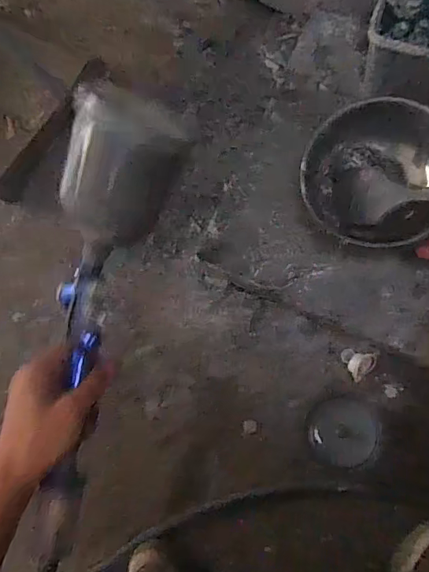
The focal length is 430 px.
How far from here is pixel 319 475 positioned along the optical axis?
1.879 ft

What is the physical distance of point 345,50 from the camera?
1.904ft

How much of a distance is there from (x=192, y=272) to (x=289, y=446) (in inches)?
11.31

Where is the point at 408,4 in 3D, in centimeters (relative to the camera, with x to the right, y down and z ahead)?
(20.7, -30.0, 46.4)

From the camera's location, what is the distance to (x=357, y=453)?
1.837ft

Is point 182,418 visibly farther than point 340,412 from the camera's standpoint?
Yes

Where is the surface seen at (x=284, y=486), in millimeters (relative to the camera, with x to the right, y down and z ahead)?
(98, 280, 586)

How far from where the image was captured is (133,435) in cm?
64.8

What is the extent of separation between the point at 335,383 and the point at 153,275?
0.311 metres

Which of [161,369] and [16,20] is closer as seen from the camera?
[161,369]

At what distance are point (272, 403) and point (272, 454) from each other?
0.237ft

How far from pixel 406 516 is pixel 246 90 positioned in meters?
0.639

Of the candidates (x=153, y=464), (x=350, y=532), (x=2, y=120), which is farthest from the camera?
(x=2, y=120)

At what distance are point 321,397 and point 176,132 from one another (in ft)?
1.468

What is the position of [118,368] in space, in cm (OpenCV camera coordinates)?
(-14.5, 12.6, 66.0)

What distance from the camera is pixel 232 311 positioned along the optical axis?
63.5 centimetres

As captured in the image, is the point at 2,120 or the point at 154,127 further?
the point at 2,120

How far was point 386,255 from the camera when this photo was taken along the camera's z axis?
527 mm

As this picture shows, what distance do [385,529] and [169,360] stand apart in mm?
368

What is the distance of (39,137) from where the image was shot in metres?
0.693

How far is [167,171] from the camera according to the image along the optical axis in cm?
65.7

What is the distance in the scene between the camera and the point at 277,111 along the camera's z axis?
23.11 inches

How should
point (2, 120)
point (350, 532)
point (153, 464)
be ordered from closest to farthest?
point (350, 532) → point (153, 464) → point (2, 120)
